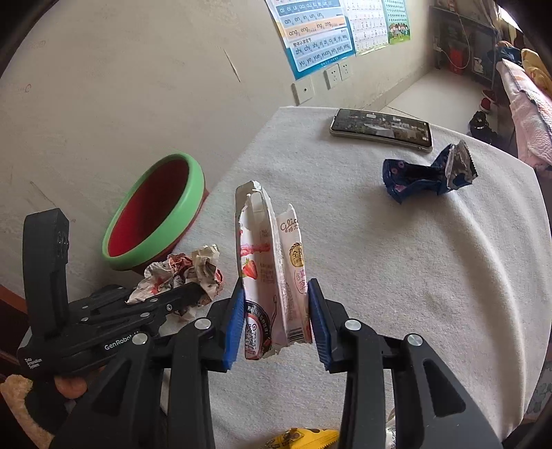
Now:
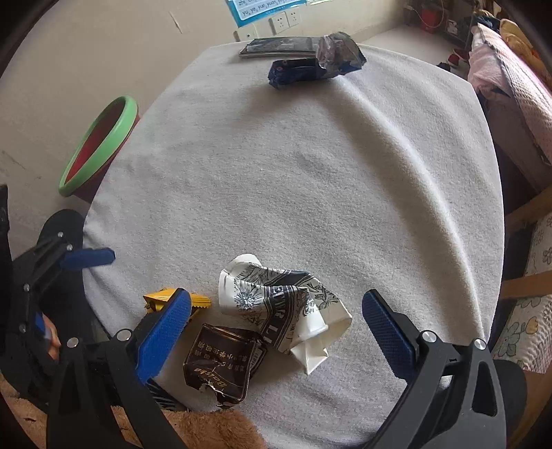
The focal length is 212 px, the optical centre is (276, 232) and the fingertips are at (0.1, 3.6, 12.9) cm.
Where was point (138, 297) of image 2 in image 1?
[245, 423]
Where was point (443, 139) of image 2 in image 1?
[523, 257]
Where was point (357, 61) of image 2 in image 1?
[469, 175]
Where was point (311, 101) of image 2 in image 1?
[430, 221]
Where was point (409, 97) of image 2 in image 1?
[501, 210]
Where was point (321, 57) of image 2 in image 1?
[447, 174]
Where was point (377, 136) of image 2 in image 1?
[488, 273]
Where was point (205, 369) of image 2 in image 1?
out of view
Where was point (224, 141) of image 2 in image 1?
[348, 268]
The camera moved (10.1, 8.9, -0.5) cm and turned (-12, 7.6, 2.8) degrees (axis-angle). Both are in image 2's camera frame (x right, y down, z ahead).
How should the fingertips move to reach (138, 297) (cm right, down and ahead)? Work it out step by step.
Match in image 1: (245, 423)
Lens distortion: too large to triangulate
Estimated depth ≈ 18.1 cm
Right of the camera ≈ -14.5 cm
Down from the camera ≈ 6.7 cm
From the fingertips = (right, down, depth) - fingertips = (-14.5, 6.7, 18.1) - (0.1, 3.6, 12.9) = (-14.6, 3.1, 5.2) cm
Between the fingers? no
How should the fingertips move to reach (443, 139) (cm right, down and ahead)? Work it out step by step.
Match in image 1: (523, 257)
Lens distortion: too large to triangulate
Estimated depth ≈ 16.1 cm
Right of the camera ≈ 18.2 cm
Down from the camera ≈ -10.2 cm
From the fingertips = (right, down, depth) - fingertips = (18.2, -10.2, 16.1) - (0.1, 3.6, 12.9) = (18.1, -13.8, 3.2) cm
Between the fingers? no
